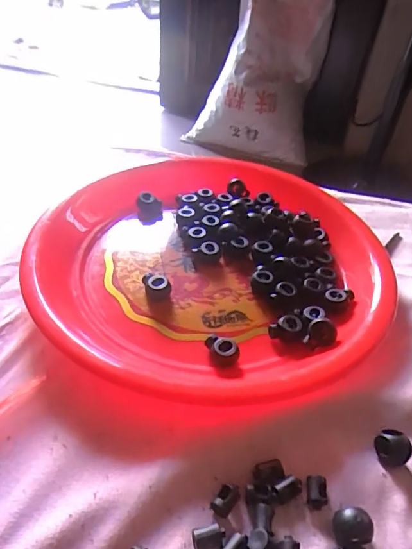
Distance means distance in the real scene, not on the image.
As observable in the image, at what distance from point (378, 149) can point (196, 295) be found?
106.0 cm

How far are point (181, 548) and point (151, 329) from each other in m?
0.128

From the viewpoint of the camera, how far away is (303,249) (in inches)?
13.25

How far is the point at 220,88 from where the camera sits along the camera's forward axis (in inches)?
56.59

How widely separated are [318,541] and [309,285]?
16.2 cm

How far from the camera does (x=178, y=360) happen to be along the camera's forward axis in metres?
0.270

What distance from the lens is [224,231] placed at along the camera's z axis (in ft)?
1.118

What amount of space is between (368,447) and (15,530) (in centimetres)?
17.8

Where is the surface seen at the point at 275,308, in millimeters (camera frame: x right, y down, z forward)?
(48, 23, 297)

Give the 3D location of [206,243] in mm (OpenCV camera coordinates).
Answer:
(0, -24, 332)

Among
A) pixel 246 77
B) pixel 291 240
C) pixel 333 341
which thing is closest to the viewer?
pixel 333 341

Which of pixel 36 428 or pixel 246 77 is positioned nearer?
pixel 36 428

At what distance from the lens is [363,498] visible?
214 mm

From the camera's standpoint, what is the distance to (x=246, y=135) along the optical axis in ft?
4.680

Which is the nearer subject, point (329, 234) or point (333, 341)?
point (333, 341)

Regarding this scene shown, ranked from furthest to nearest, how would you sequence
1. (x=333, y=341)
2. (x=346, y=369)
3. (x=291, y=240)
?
(x=291, y=240) → (x=333, y=341) → (x=346, y=369)

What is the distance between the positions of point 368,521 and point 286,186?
10.44 inches

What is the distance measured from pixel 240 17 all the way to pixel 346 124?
1.669 ft

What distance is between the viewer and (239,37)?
4.367ft

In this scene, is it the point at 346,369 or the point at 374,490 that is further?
the point at 346,369

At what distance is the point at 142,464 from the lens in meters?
0.216

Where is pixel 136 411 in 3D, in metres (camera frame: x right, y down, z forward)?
(-0.036, 0.072, 0.225)

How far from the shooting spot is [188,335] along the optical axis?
11.16 inches
